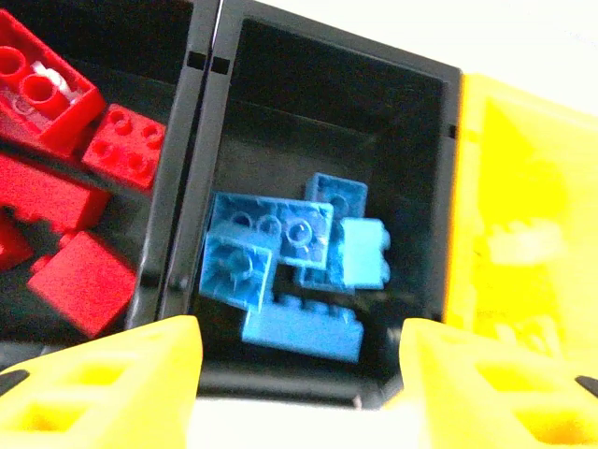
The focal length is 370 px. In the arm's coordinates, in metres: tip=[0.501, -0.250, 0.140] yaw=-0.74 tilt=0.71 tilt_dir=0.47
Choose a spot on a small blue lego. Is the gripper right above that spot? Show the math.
Small blue lego: at (239, 254)
Going straight down, the gripper lands at: (251, 307)
Offset right in the picture ≈ -0.007 m
Offset up in the picture ≈ 0.025 m
Picture right, in the arm's axes = (cos(yaw), sin(yaw)) = (cos(-0.74), sin(-0.74)) = (0.738, -0.674)
Picture up, in the arm's axes = (-sin(yaw), cos(yaw)) = (0.674, 0.738)
Move = offset right · picture right + offset up · picture up = -0.007 · (0.738, -0.674) + 0.025 · (0.674, 0.738) = (0.012, 0.023) m
Goal = tip + move = (0.501, -0.250) + (0.012, 0.023) = (0.513, -0.227) m
Distance to move = √(0.012² + 0.023²) = 0.026 m
Lined up (within 0.02 m)? 0.026 ≥ 0.02, so no
